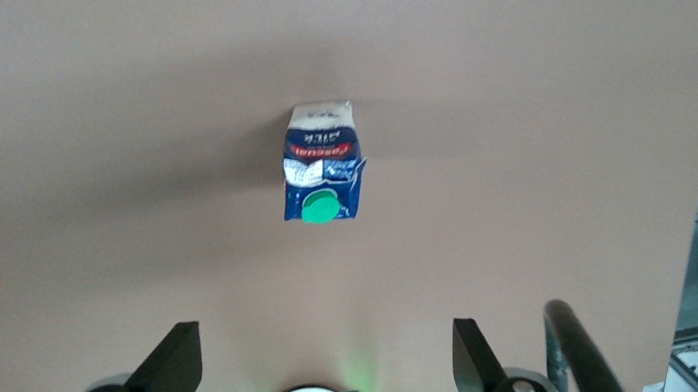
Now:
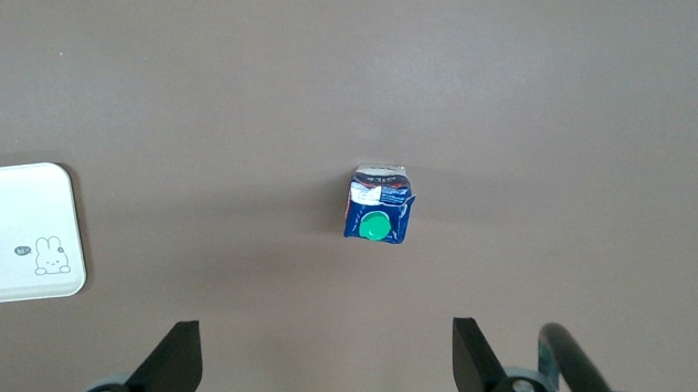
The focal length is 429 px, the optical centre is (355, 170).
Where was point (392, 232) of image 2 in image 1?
[343, 209]
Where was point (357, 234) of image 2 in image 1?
[300, 219]
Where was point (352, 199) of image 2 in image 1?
[288, 180]
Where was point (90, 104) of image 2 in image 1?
out of view
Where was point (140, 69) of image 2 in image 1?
out of view
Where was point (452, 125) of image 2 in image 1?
[402, 44]
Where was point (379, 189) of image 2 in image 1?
[320, 164]
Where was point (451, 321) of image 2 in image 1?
[416, 259]
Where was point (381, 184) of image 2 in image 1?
[322, 153]
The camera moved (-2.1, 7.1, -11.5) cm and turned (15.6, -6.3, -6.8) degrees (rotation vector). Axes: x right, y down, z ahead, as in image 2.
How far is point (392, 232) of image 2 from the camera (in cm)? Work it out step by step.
In image 1: (343, 209)
Lens distortion: small
Without the rotation = (343, 209) rotated by (-15.6, 6.3, 6.8) degrees = (379, 334)
Shift in y = 334 - 232 = 102 px
Pixels from centre = 334 - 170 = 164 px
Depth = (focal length * move down - pixels from centre * move ahead) / shift = (429 * 7.1 - 164 * (-11.5)) / 102 = (3045.9 - (-1886)) / 102 = 4931.9 / 102 = 48.4 cm
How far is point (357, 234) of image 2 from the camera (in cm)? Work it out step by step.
In image 1: (300, 219)
Lens distortion: small
Without the rotation = (300, 219) rotated by (-15.6, 6.3, 6.8) degrees = (333, 338)
Shift in y = 338 - 234 = 104 px
Pixels from centre = 338 - 170 = 168 px
Depth = (focal length * move down - pixels from centre * move ahead) / shift = (429 * 7.1 - 168 * (-11.5)) / 104 = (3045.9 - (-1932)) / 104 = 4977.9 / 104 = 47.9 cm
